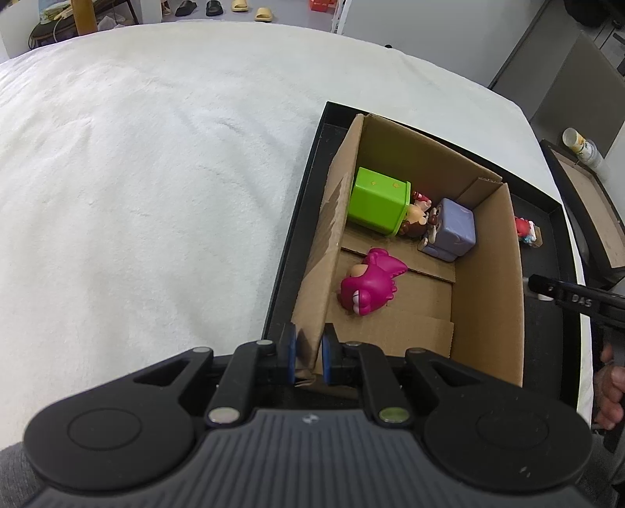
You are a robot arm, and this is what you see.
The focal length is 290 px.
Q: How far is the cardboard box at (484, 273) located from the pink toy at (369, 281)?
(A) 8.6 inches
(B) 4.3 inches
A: B
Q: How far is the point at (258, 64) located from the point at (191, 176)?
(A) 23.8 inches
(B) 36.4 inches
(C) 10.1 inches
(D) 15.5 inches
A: C
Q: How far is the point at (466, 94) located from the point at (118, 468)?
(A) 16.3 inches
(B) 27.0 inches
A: B
